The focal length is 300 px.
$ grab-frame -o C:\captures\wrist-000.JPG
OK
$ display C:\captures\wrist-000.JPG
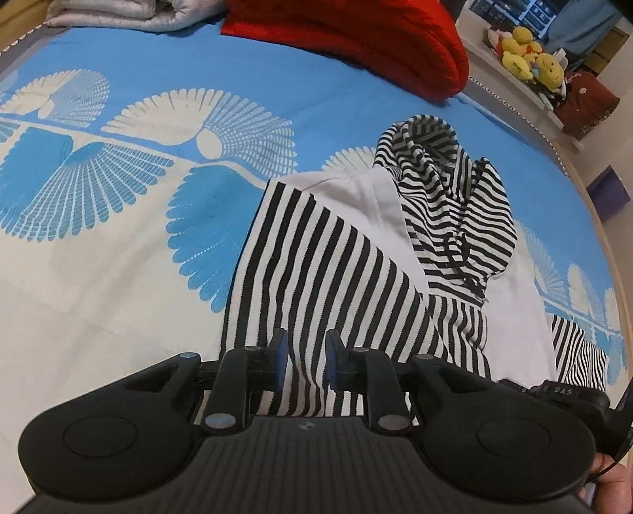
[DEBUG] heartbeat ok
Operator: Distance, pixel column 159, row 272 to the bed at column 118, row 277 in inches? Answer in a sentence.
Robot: Going straight from pixel column 159, row 272 to the bed at column 118, row 277 covers 1.6 inches.
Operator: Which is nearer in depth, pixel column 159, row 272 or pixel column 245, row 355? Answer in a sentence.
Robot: Between pixel column 159, row 272 and pixel column 245, row 355, the lens is nearest to pixel column 245, row 355.
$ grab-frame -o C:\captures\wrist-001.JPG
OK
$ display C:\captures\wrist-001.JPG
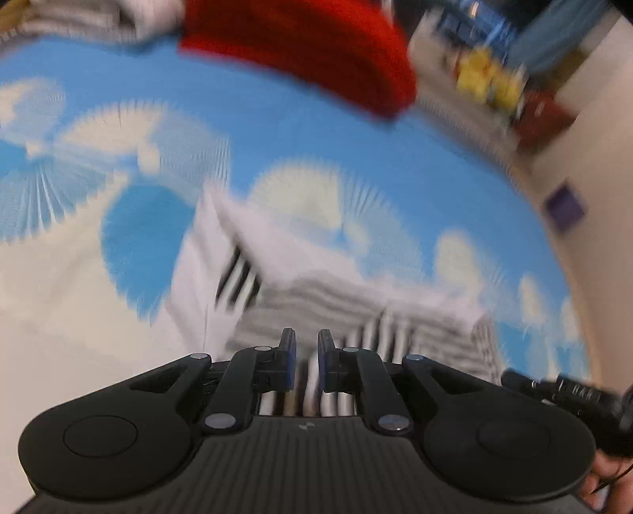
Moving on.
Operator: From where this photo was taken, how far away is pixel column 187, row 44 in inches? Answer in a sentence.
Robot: Relative to the camera, pixel column 187, row 44 sits at a depth of 19.1 inches.
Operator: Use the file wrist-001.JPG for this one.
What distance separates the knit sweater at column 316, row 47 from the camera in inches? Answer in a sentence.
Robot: In camera coordinates, the knit sweater at column 316, row 47 has a depth of 19.6 inches.
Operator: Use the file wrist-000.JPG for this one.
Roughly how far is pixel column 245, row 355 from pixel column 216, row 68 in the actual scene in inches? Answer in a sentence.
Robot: Going straight from pixel column 245, row 355 to pixel column 216, row 68 covers 19.8 inches.
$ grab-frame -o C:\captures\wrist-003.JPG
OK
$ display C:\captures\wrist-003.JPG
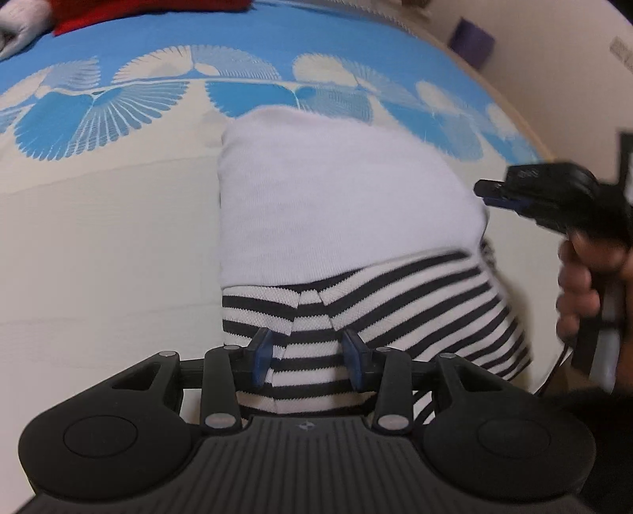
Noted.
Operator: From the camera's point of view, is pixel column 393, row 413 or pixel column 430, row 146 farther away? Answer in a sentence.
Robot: From the camera's viewpoint, the farther of pixel column 430, row 146 and pixel column 393, row 413 is pixel column 430, row 146.
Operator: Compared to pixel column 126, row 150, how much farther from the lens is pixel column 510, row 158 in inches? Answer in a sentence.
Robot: Relative to pixel column 126, row 150, pixel column 510, row 158 is further back by 12.0 inches.
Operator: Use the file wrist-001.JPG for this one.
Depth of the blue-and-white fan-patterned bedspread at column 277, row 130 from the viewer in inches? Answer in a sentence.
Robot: The estimated depth of the blue-and-white fan-patterned bedspread at column 277, row 130 from the camera is 18.2 inches.
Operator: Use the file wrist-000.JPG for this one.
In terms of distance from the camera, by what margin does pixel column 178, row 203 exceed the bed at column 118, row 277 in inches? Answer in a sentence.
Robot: The additional distance from the camera to pixel column 178, row 203, beyond the bed at column 118, row 277, is 2.0 inches.
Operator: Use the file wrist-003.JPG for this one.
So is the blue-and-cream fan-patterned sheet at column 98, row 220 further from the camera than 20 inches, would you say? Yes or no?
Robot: no
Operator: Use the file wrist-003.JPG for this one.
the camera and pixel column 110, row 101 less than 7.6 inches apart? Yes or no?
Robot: no
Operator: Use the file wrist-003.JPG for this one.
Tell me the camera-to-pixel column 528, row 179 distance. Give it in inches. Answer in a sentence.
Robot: Relative to the camera, pixel column 528, row 179 sits at a depth of 7.0 inches.
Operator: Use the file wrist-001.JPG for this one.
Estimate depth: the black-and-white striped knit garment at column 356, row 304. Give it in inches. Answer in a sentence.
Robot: In camera coordinates, the black-and-white striped knit garment at column 356, row 304 has a depth of 12.5 inches.
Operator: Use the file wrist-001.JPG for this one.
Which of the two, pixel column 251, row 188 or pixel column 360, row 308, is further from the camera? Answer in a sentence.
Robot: Seen from the camera, of pixel column 251, row 188 and pixel column 360, row 308 the further one is pixel column 251, row 188.
